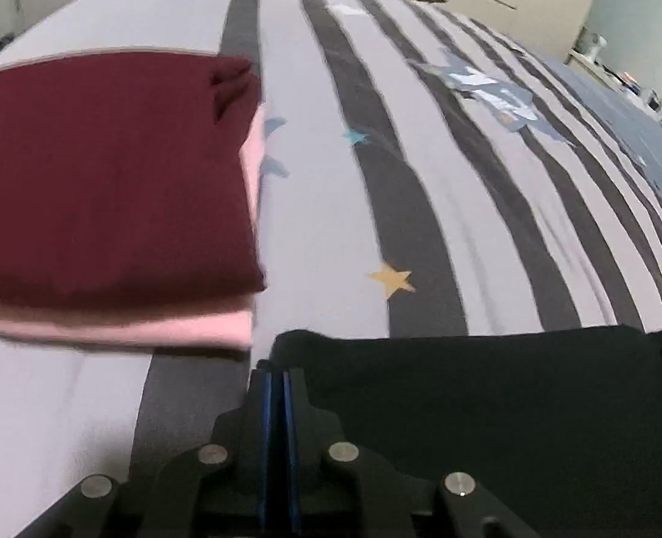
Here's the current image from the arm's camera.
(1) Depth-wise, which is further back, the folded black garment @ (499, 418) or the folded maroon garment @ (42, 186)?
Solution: the folded black garment
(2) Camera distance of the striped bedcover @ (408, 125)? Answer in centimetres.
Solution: 28.5 centimetres
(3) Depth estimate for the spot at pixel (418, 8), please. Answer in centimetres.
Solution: 62.5 centimetres
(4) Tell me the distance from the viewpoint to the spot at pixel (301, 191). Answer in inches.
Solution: 8.2 inches
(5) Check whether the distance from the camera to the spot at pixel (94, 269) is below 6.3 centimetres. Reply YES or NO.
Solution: NO
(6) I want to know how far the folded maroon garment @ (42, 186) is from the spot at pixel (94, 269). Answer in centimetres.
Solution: 5.0 centimetres
